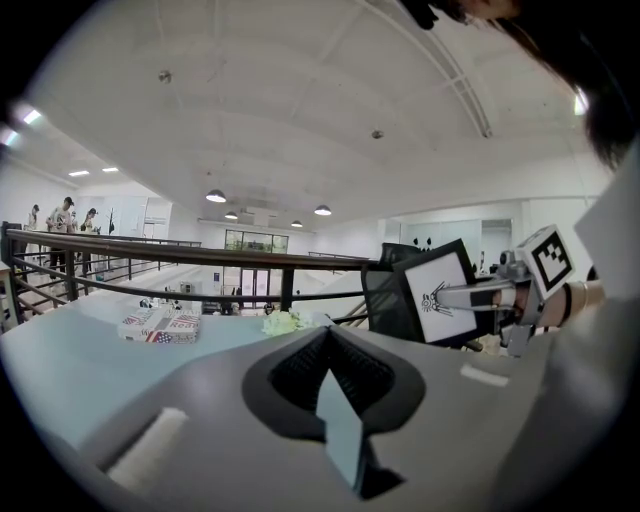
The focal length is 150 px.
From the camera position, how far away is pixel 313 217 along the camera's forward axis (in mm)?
6162

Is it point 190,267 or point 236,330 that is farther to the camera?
point 190,267

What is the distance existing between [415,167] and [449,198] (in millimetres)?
1154

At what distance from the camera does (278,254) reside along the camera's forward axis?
722mm

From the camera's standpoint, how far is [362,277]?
82.8 centimetres

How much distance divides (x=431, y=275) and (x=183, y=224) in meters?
6.613

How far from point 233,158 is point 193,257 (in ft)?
13.286

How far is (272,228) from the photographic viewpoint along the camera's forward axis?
20.493 feet

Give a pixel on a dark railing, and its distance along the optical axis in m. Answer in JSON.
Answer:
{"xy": [201, 263], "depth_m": 0.557}

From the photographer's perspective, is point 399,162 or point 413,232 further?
point 413,232

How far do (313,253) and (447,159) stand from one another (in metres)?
5.276

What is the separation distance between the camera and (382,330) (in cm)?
74.9

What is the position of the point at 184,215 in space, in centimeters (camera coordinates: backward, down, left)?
(-416.7, -133.4, 494.8)

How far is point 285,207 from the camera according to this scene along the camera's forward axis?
19.632 feet

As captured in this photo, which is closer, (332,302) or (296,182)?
(332,302)

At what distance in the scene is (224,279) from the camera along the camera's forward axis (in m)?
5.517

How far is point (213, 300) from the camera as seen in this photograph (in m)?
0.589

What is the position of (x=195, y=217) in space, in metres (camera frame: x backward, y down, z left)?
(-4.750, -1.376, 4.967)
